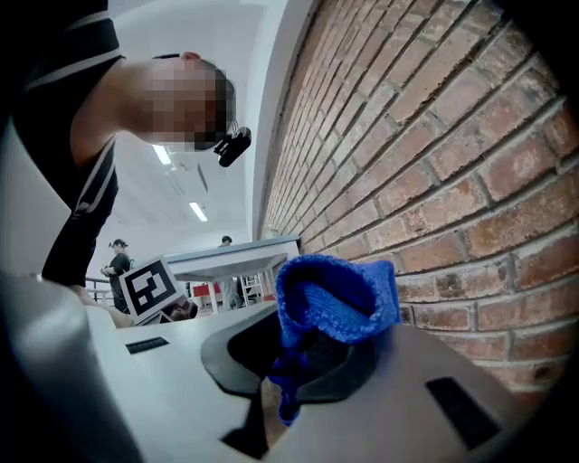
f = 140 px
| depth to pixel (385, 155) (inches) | 8.5 |
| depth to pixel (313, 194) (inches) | 19.7 |
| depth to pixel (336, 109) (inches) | 11.8 |
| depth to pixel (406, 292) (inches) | 8.2 |
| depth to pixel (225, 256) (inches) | 21.7 |
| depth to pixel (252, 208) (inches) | 63.9 |
